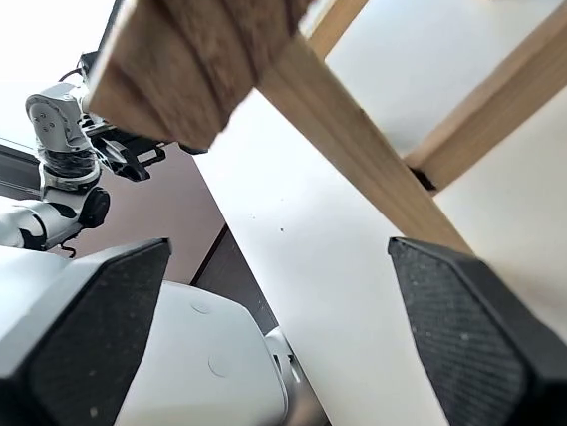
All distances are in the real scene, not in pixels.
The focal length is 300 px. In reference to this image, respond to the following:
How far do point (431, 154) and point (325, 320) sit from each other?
21.1cm

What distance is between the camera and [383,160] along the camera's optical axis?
109 millimetres

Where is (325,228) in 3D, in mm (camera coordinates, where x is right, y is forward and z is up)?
(44, 319, -17)

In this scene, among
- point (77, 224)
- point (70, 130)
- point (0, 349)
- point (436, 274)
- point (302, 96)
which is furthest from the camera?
point (77, 224)

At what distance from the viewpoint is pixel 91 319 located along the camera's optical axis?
0.207 ft

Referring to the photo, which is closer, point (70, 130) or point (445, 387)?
point (445, 387)

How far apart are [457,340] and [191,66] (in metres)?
0.091

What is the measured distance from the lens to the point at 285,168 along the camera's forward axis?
0.412m

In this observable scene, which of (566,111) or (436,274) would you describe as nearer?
(436,274)

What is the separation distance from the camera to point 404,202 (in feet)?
0.393

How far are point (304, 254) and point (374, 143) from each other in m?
0.238

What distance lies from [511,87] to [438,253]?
7.3 centimetres

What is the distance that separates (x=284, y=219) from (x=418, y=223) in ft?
0.863

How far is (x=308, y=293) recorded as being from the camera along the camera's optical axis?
1.022ft

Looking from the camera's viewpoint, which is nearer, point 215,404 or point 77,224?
point 215,404

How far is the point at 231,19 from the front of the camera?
76mm

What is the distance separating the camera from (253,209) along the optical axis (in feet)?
1.473

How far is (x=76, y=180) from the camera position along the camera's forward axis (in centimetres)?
45.4

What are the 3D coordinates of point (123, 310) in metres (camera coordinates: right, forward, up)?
(-0.039, 0.074, -0.024)

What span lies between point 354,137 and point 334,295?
0.210 metres

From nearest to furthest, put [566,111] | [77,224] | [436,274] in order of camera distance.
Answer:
[436,274] → [566,111] → [77,224]

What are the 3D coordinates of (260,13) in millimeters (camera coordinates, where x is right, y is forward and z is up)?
(-6, 77, 48)

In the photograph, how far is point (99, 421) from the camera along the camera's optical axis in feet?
0.213
